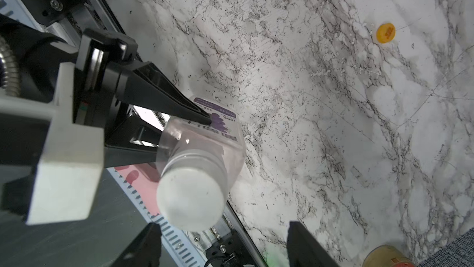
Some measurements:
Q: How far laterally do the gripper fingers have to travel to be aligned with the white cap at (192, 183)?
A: left by 0.8 inches
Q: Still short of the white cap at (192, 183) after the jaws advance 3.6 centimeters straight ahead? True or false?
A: false
